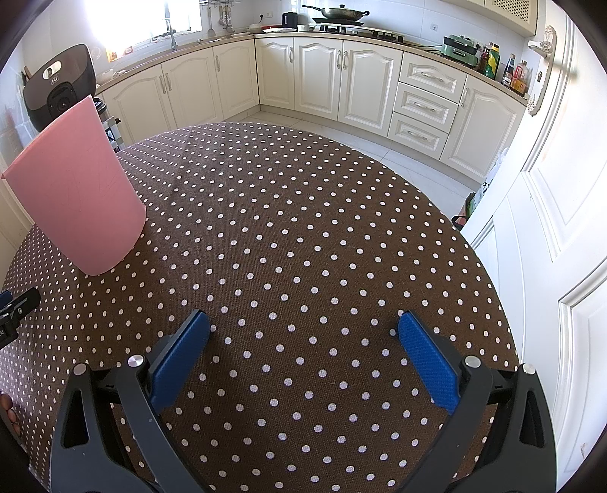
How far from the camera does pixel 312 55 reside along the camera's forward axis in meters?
1.245

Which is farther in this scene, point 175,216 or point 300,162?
point 300,162

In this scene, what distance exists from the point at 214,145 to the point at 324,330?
21.0cm

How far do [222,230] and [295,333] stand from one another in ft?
0.285

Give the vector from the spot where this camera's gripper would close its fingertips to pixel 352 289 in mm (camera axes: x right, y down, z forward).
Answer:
(27, -11, 1)

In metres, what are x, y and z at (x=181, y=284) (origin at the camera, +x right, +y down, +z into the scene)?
(-0.074, 0.024, 0.128)

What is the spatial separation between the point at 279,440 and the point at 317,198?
155 millimetres

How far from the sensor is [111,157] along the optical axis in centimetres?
11.1

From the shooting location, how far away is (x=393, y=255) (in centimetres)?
14.4

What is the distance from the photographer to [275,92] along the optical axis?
165.9 centimetres

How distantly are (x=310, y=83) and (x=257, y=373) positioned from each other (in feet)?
6.081

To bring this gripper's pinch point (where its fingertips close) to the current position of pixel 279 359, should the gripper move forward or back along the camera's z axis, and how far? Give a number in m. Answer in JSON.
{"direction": "back", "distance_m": 0.023}

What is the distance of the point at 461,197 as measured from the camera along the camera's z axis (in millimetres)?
1158

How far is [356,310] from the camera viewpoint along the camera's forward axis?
4.82 inches

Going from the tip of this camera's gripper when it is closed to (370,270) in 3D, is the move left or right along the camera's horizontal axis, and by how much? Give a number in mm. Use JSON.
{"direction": "right", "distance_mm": 40}

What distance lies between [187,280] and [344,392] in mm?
109

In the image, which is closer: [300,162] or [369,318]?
[369,318]

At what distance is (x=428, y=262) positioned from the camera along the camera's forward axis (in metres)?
0.138

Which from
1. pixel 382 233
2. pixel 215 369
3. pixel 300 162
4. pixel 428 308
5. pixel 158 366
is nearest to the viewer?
pixel 158 366

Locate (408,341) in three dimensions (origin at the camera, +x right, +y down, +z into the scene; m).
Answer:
(0.053, 0.047, 0.100)

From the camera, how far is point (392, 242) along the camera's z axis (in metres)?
0.148

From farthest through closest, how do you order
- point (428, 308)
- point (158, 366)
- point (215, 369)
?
point (428, 308) > point (215, 369) > point (158, 366)

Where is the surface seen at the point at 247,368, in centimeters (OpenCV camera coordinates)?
(-2.7, 6.1, 10.2)

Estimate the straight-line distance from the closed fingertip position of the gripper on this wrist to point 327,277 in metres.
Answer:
0.023

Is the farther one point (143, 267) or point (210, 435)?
point (143, 267)

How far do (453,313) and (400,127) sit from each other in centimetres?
154.4

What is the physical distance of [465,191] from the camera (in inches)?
46.93
